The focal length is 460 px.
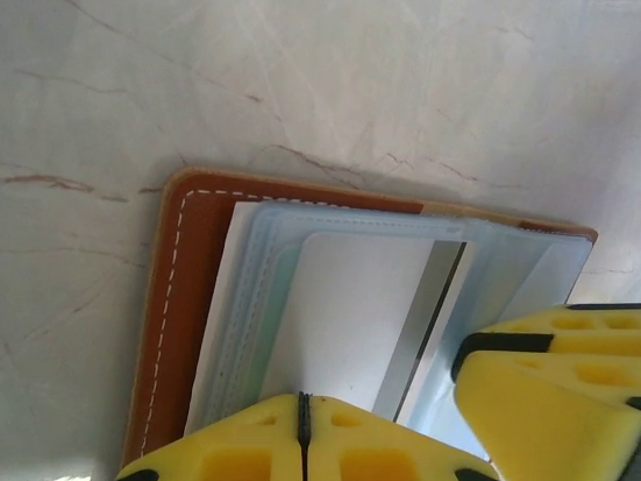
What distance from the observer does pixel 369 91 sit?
0.288ft

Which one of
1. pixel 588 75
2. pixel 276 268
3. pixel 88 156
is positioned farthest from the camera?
pixel 588 75

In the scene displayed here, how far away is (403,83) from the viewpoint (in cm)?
9.2

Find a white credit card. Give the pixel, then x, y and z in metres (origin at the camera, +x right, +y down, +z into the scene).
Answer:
(355, 318), at (0.008, 0.018, 0.104)

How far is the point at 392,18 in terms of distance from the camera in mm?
84

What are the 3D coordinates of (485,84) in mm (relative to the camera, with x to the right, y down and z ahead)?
(38, -36, 107)

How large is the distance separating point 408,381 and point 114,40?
4.17 inches

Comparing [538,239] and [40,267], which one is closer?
[40,267]

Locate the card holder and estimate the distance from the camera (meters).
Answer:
[158,318], 0.077 meters

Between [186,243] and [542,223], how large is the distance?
0.117m

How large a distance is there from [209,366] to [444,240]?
0.063 metres

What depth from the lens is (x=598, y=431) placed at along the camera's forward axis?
86 millimetres

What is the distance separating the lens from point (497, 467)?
105 mm

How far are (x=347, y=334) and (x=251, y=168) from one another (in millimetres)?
46

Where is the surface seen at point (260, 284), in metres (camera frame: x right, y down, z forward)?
(-0.011, 0.008, 0.083)

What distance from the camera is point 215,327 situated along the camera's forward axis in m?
0.081

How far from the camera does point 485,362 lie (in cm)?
10.9

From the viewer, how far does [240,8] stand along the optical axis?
0.222 ft

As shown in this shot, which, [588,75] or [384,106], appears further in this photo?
[588,75]
